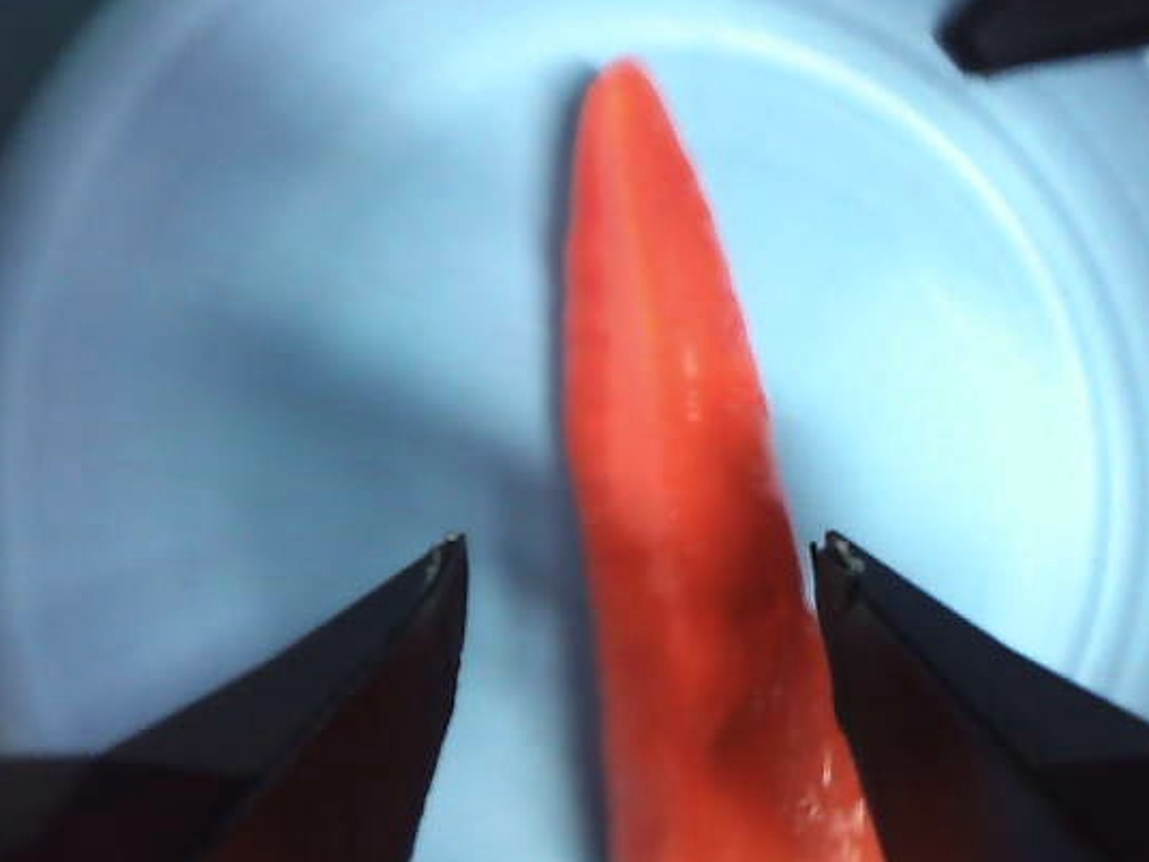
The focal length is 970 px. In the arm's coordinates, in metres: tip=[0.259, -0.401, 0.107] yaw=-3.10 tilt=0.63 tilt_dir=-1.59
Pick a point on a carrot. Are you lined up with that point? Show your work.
Carrot: pixel (730, 781)
Going straight down, the gripper lands at: (635, 585)
Error right in the image ≈ 0.016 m
Error up in the image ≈ -0.032 m
Image right, in the arm's axes = (cos(yaw), sin(yaw)) = (cos(-3.10), sin(-3.10)) = (-0.999, -0.042)
Image up, in the arm's axes = (-sin(yaw), cos(yaw)) = (0.042, -0.999)
Move = error right × image right + error up × image up = 0.016 × (-0.999, -0.042) + (-0.032) × (0.042, -0.999) = (-0.017, 0.031) m
Target = tip + move = (0.259, -0.401) + (-0.017, 0.031) = (0.242, -0.370) m
Length of the move = √((-0.017)² + 0.031²) = 0.035 m
Lined up (within 0.02 m)? 0.035 ≥ 0.02, so no
